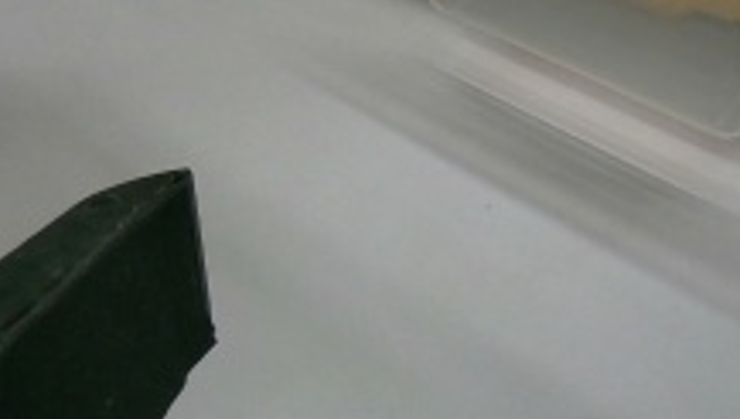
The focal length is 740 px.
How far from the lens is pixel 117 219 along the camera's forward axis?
0.079 metres

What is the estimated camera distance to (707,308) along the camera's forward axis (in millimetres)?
174

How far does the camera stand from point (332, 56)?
275 millimetres

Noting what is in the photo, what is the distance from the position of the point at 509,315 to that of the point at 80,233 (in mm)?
127

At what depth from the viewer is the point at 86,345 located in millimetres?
74

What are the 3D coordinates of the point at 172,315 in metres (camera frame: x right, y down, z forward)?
(-0.020, 0.011, 0.084)

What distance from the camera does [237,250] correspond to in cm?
21.9

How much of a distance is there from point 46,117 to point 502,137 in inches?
6.37

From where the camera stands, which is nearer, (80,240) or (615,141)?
(80,240)

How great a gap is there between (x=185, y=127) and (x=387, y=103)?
6.8 centimetres

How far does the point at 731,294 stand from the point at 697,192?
35 mm

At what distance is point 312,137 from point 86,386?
0.176 meters

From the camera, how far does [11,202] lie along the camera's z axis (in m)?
0.251

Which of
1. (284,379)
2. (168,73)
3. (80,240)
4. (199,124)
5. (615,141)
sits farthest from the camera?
(168,73)

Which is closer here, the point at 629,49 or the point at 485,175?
the point at 629,49

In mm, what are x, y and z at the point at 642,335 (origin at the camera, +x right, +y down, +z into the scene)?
(66, 31, 173)

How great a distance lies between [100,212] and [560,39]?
0.514 feet

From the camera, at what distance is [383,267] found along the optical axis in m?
0.205

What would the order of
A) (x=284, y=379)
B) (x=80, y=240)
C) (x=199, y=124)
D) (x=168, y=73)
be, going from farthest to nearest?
(x=168, y=73)
(x=199, y=124)
(x=284, y=379)
(x=80, y=240)

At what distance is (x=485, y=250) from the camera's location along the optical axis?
201 millimetres

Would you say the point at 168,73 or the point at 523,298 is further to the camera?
the point at 168,73

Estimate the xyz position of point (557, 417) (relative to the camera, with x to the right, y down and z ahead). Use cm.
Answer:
(4.2, 4.7, 16.5)

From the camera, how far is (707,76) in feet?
0.577
